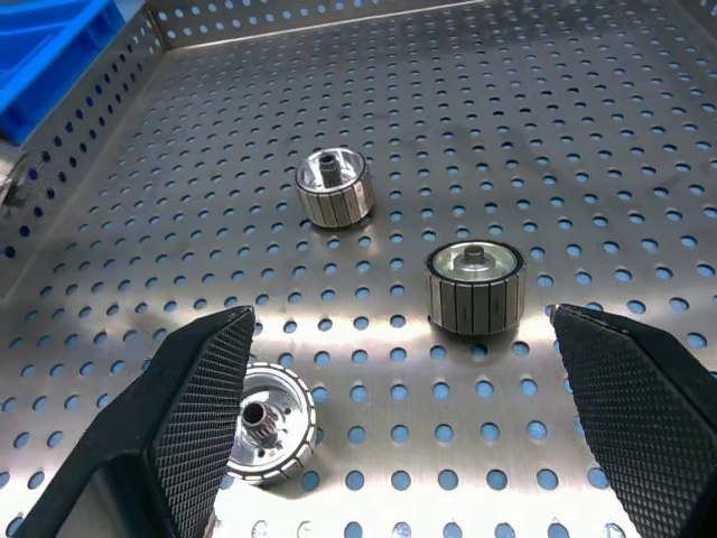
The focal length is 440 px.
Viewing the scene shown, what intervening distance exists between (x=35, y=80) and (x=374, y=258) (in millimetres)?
273

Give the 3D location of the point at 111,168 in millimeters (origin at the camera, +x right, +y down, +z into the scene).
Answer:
(-179, -75, 328)

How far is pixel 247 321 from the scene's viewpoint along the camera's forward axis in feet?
0.321

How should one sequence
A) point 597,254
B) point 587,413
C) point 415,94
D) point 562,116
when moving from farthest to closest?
point 415,94, point 562,116, point 597,254, point 587,413

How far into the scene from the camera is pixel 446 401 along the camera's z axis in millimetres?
175

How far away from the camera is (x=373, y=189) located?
26.3 cm

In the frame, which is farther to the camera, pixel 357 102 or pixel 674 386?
pixel 357 102

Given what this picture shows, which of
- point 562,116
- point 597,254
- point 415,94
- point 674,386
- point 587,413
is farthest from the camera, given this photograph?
point 415,94

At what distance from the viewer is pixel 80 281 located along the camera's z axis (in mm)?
253

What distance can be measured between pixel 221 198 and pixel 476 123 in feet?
0.566

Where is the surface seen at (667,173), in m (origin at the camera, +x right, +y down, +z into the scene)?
(0.169, -0.052, 0.235)

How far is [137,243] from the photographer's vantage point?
267 mm

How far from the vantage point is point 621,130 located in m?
0.263

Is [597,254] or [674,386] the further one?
[597,254]

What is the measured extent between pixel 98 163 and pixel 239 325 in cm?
31.1

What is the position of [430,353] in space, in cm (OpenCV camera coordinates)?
(3.4, 3.6, 19.1)

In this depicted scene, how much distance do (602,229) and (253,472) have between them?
0.635 feet

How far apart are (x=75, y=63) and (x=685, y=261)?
42.5 cm

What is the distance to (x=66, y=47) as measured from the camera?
328mm

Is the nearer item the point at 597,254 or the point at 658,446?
the point at 658,446

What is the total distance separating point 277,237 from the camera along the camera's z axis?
0.251m

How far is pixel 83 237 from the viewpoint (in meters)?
0.280

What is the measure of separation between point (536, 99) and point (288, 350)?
0.235 m
